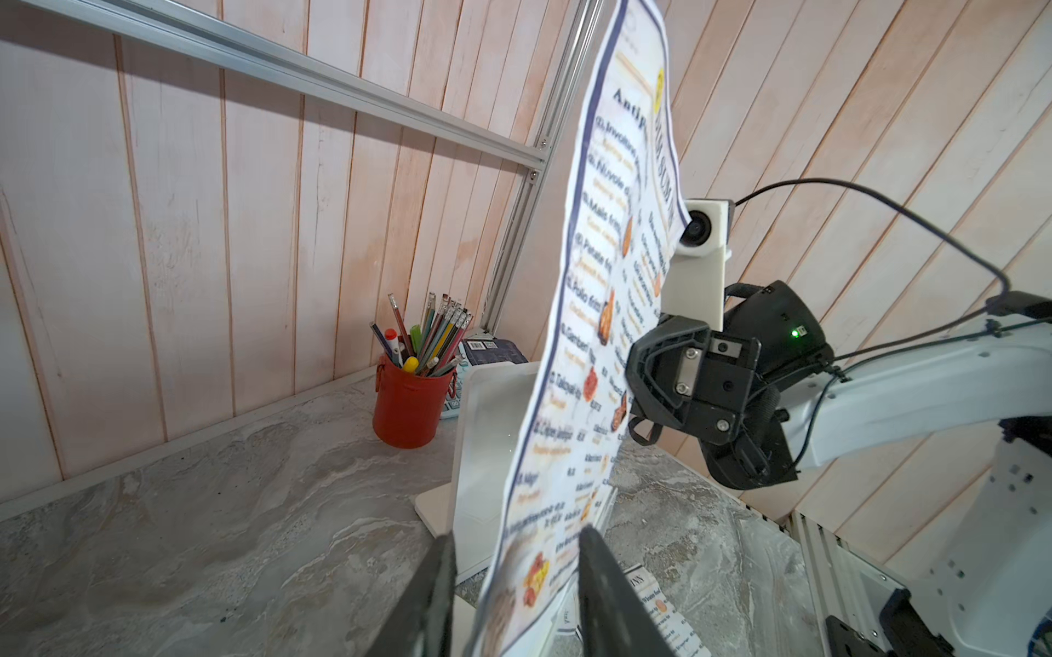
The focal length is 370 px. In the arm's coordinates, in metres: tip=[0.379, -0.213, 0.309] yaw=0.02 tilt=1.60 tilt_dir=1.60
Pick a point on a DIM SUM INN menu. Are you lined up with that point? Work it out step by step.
DIM SUM INN menu: at (626, 211)
Going straight down, the gripper lands at: (517, 544)
Gap right in the picture ≈ 0.014 m
Gap up in the picture ≈ 0.058 m
Picture right, in the arm's axes = (cos(yaw), sin(yaw)) = (cos(0.02), sin(0.02)) = (1.000, 0.020)
Picture up, in the arm's axes = (-sin(yaw), cos(yaw)) = (-0.020, 1.000)
Move = gap right × picture right + gap up × picture up = 0.014 × (1.000, 0.020) + 0.058 × (-0.020, 1.000) = (0.013, 0.058) m
New position = tip + move = (0.379, -0.213) + (0.013, 0.058) = (0.392, -0.155) m
Length of the move = √(0.013² + 0.058²) = 0.059 m
Lined up (within 0.02 m)? 0.059 ≥ 0.02, so no
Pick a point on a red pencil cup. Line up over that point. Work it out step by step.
Red pencil cup: at (411, 398)
Going straight down, the gripper lands at: (517, 544)
Gap right in the picture ≈ -0.077 m
Gap up in the picture ≈ 0.324 m
Picture right, in the arm's axes = (cos(yaw), sin(yaw)) = (cos(0.02), sin(0.02)) = (1.000, 0.020)
Picture up, in the arm's axes = (-sin(yaw), cos(yaw)) = (-0.020, 1.000)
Move = gap right × picture right + gap up × picture up = -0.077 × (1.000, 0.020) + 0.324 × (-0.020, 1.000) = (-0.083, 0.322) m
New position = tip + move = (0.379, -0.213) + (-0.083, 0.322) = (0.296, 0.109) m
Length of the move = √((-0.083)² + 0.322²) = 0.333 m
Already lined up (within 0.02 m)? 0.333 ≥ 0.02, so no
